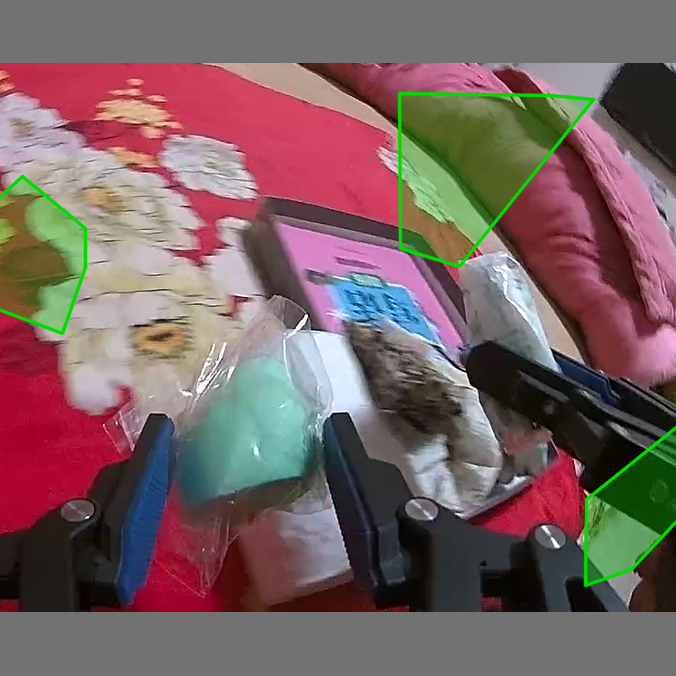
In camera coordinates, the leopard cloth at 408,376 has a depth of 9.3 in.
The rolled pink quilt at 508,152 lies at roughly 32.9 in from the camera.
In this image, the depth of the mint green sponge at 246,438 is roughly 4.1 in.
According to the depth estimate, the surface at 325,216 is 16.8 in from the camera.
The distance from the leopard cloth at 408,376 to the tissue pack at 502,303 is 3.3 in.
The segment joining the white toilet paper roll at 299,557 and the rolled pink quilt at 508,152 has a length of 35.7 in.
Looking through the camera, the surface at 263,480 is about 4.0 in away.
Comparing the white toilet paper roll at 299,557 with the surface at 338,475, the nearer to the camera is the surface at 338,475.
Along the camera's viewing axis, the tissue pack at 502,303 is 6.4 in out.
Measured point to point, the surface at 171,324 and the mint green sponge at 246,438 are 7.3 in apart.
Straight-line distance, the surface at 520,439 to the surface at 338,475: 3.5 in.
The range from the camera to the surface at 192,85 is 20.7 in.
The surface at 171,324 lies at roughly 10.5 in from the camera.
